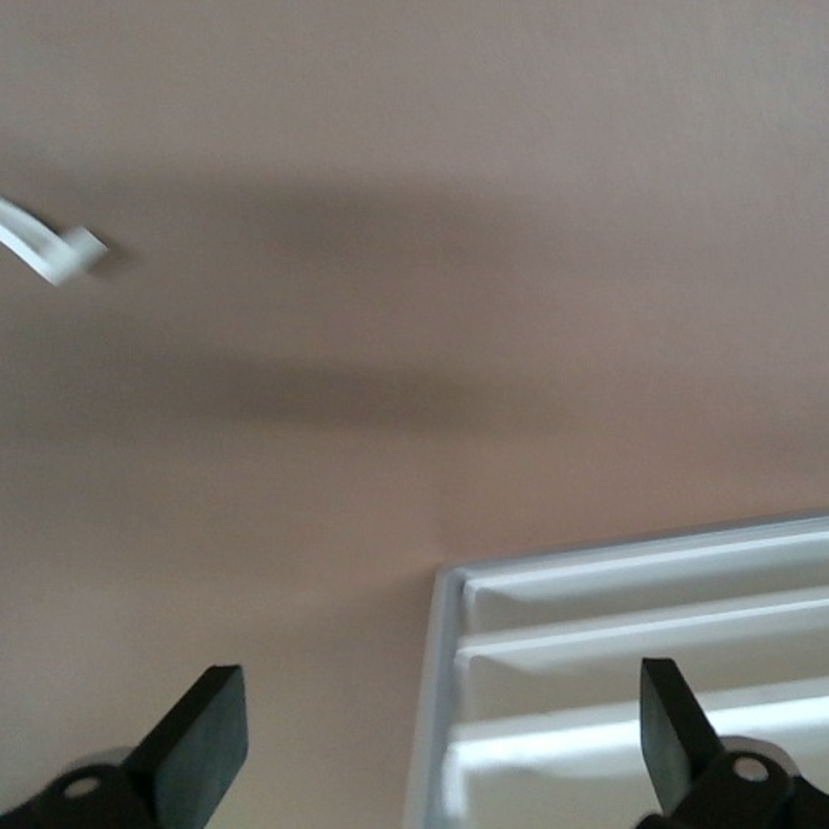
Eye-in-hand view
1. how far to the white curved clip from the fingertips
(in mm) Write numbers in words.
Three hundred sixteen millimetres.
